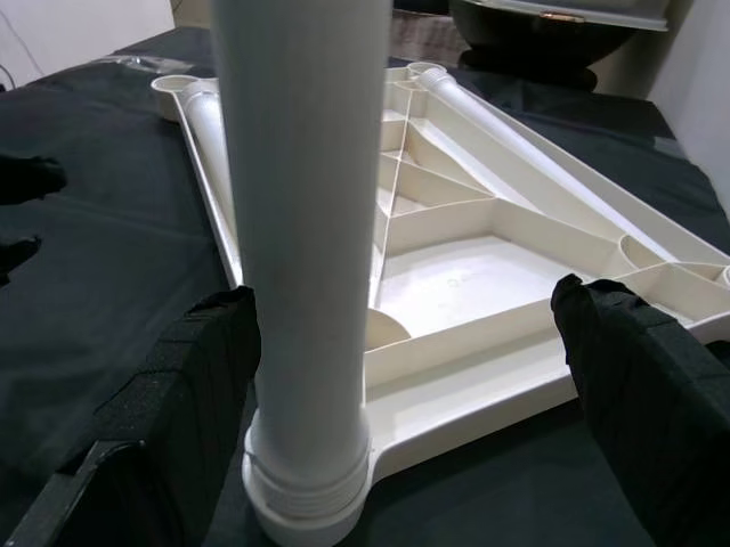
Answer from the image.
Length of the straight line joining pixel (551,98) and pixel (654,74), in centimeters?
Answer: 19
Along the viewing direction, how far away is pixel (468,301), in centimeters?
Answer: 31
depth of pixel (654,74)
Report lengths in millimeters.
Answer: 722
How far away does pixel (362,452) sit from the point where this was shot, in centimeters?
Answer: 18
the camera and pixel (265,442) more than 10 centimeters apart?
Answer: yes
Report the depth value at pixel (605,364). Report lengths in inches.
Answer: 3
